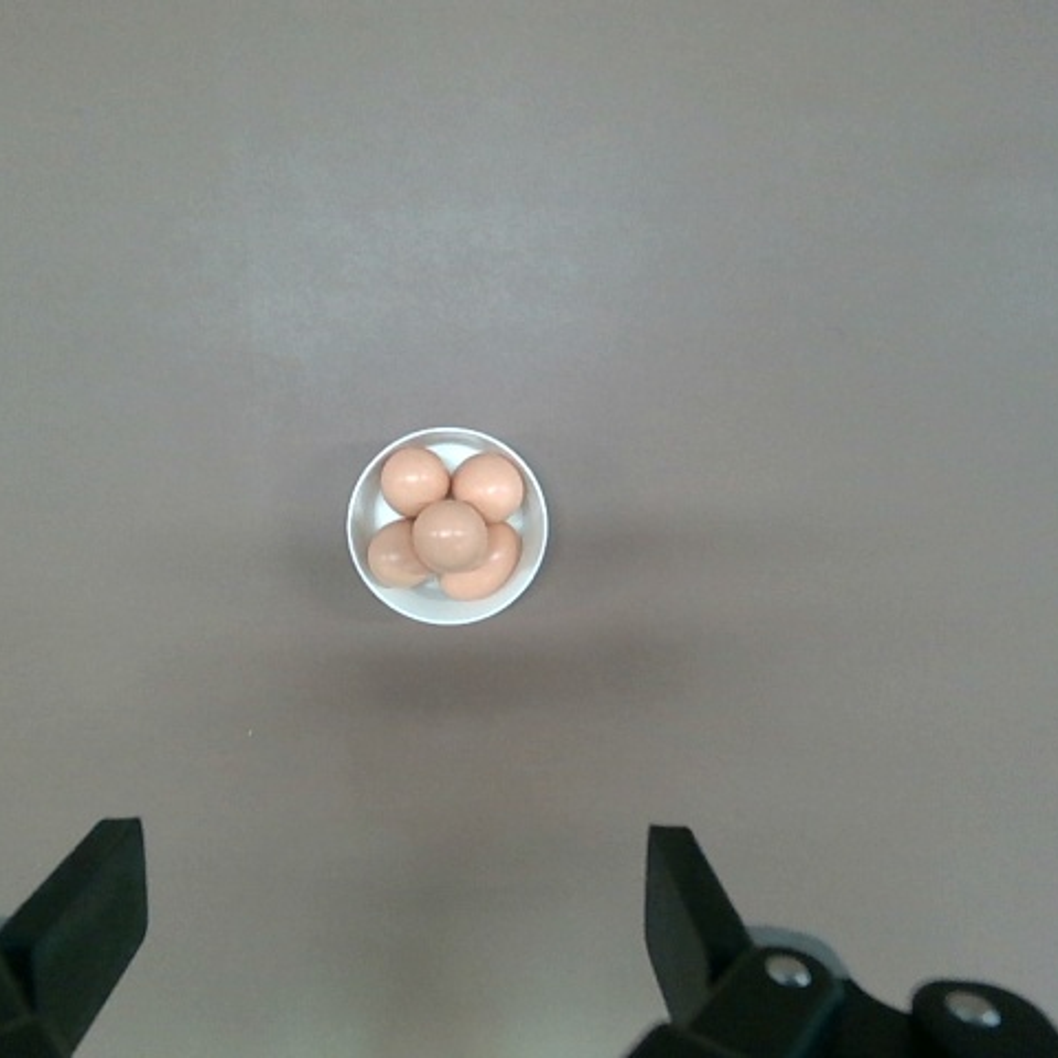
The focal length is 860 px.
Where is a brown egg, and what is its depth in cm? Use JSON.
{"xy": [450, 534], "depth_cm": 48.6}
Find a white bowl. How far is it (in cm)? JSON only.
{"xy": [426, 605], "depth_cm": 52.2}
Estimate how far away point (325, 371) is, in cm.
53.6
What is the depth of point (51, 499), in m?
0.549
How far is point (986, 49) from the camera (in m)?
0.502
